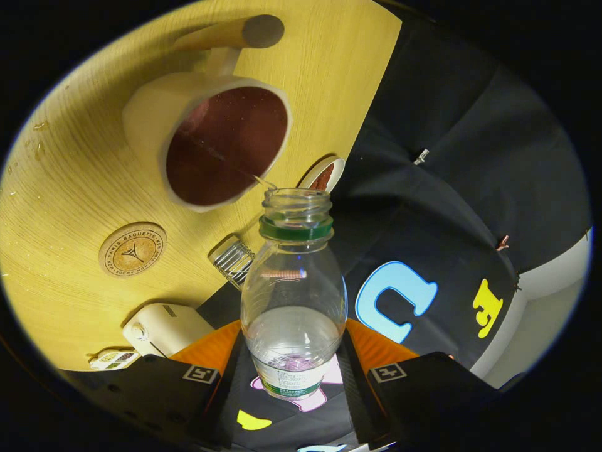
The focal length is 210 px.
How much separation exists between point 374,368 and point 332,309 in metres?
0.04

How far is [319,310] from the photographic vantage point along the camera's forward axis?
0.285 ft

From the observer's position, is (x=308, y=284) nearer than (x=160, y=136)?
No

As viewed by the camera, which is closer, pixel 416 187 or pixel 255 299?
pixel 255 299

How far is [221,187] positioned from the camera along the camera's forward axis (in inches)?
4.75

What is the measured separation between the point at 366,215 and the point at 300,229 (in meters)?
0.70

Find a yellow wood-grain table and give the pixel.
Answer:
(76, 182)

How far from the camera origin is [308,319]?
0.09 meters

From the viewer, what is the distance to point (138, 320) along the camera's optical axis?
8.60 inches

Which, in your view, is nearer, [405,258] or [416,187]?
[405,258]

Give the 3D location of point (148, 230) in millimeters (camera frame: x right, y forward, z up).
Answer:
(-177, 191, -4)

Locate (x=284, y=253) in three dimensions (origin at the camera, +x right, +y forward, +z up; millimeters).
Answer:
(-7, 90, -14)

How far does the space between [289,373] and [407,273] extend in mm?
686

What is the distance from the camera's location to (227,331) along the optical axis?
10.7 cm

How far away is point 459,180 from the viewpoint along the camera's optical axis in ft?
2.30

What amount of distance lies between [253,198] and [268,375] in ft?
1.09

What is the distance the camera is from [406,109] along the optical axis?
64.2 centimetres

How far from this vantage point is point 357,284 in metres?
0.62
